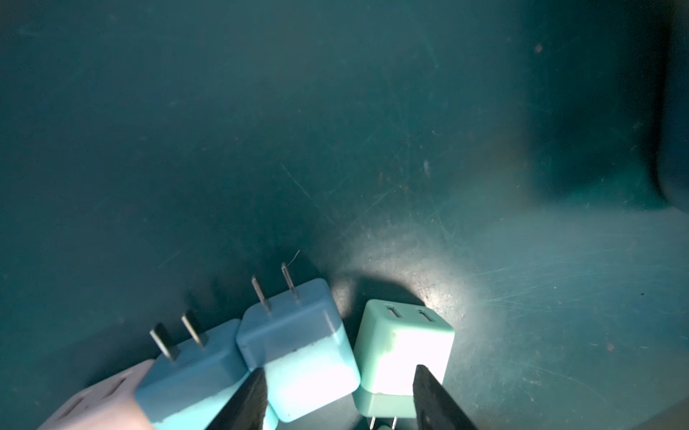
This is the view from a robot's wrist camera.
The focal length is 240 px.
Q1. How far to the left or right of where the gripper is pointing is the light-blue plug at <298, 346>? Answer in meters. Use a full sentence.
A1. Measured sideways from the fingers, the position of the light-blue plug at <298, 346> is 0.017 meters to the left.

